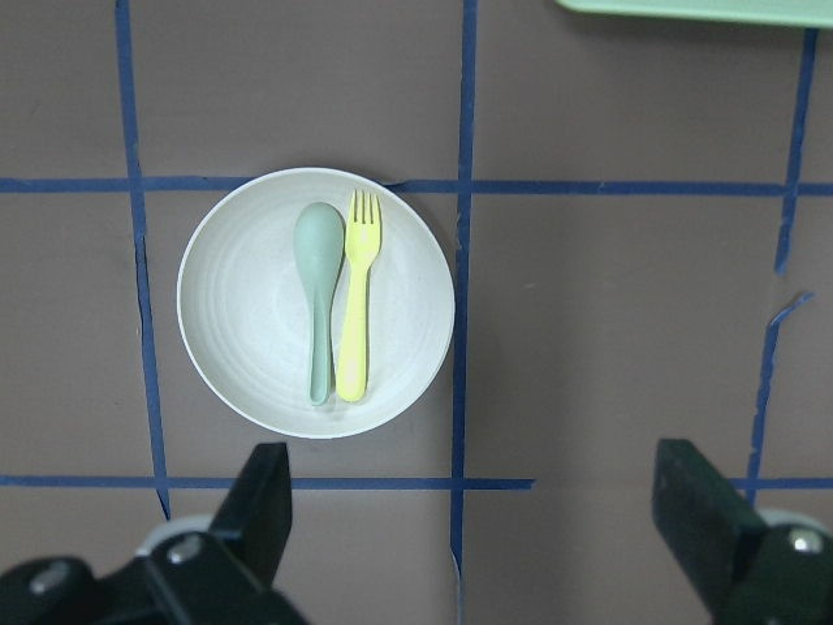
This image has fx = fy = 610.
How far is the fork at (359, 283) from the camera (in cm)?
45.2
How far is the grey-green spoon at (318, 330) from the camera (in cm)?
45.6
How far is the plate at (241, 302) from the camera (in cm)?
43.8
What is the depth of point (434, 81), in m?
0.43
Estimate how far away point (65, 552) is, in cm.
50.4
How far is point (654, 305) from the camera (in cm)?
46.1
